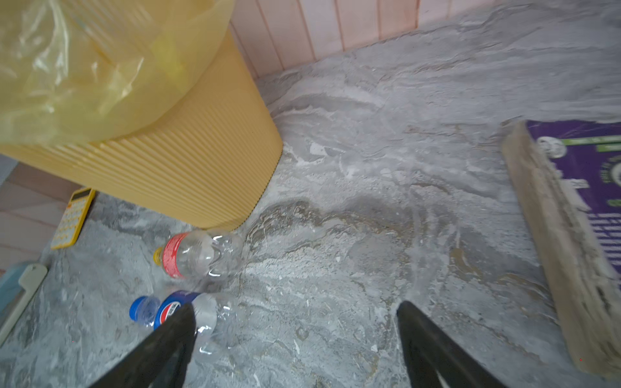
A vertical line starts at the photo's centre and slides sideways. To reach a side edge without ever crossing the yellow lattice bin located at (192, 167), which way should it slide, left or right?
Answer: Right
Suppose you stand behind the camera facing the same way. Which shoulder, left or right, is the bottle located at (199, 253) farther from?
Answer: Right
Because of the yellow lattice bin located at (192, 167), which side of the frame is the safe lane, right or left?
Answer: Right
